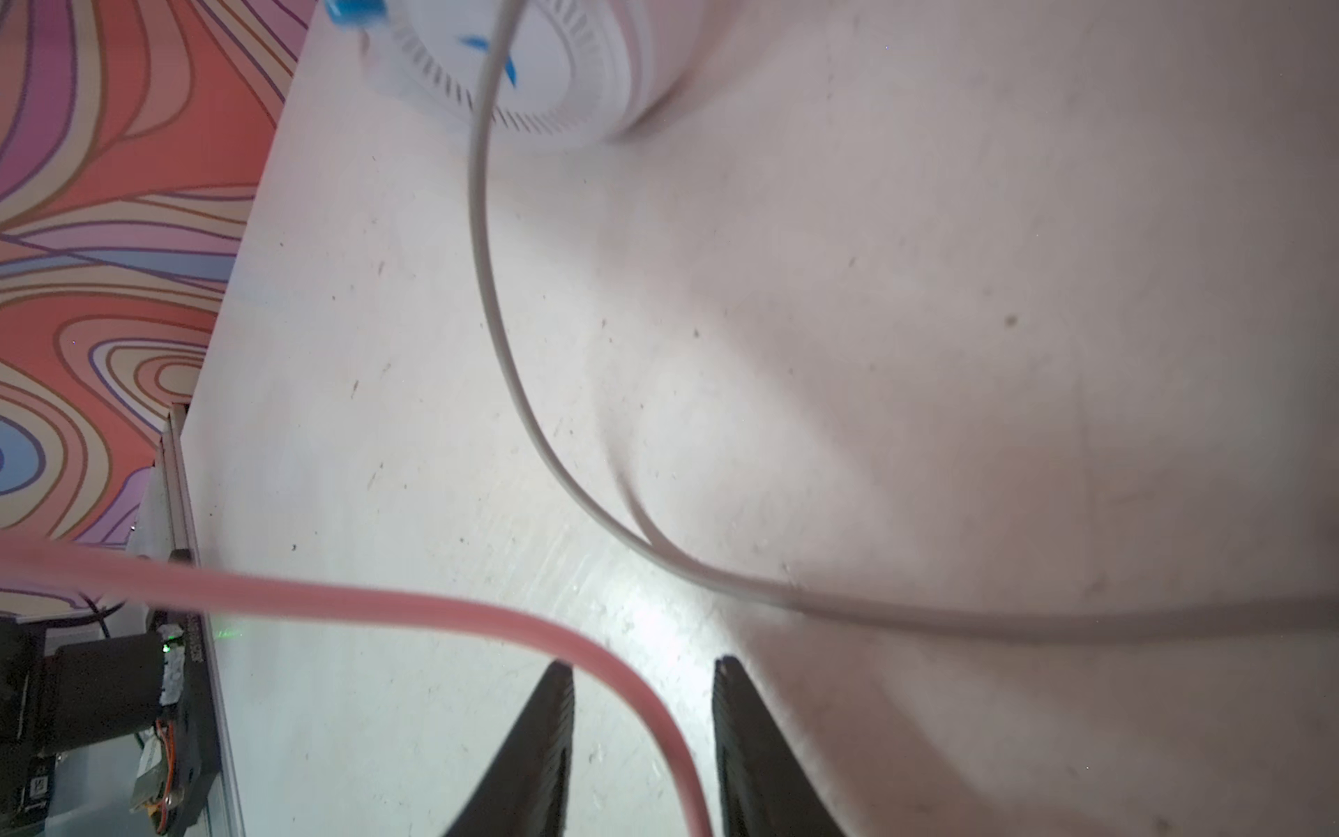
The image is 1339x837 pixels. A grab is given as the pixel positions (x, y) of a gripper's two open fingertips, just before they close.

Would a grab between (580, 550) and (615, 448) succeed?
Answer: Yes

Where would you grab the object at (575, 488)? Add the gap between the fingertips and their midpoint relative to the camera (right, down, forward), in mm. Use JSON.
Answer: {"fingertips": [[577, 536], [616, 457]], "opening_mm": 27, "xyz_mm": [-14, 23, 143]}

